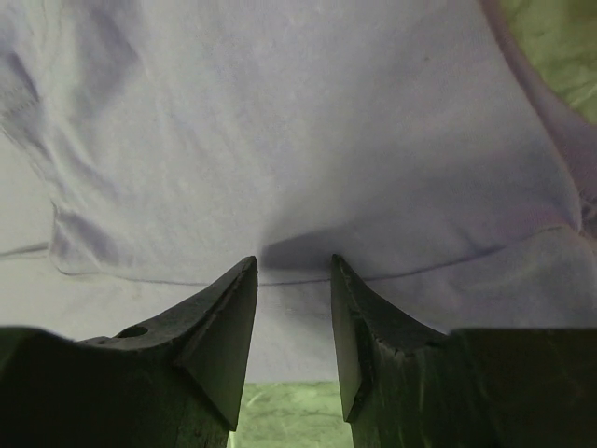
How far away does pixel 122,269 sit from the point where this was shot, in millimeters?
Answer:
192mm
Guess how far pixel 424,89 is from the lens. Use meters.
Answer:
0.119m
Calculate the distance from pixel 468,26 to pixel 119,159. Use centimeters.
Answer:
14.8cm
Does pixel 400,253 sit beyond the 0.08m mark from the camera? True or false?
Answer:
True
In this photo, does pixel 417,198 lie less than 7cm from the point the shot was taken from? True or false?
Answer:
False
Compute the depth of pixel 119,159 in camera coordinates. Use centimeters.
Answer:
16.5cm
